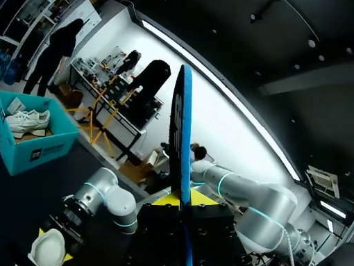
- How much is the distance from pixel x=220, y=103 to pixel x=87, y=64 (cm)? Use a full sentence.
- A string stretched from pixel x=220, y=103 to pixel x=87, y=64 would measure 327.9 cm.
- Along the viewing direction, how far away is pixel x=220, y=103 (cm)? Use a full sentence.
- Pixel x=220, y=103 lies at roughly 323.6 cm from the camera.
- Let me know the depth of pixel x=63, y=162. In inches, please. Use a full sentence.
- The range from the camera to pixel x=63, y=162 is 21.5 in.
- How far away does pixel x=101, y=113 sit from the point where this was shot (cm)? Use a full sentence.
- Pixel x=101, y=113 appears at a camera distance of 306.6 cm.
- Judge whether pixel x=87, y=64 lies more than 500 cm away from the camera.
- no
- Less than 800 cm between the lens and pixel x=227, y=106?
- yes
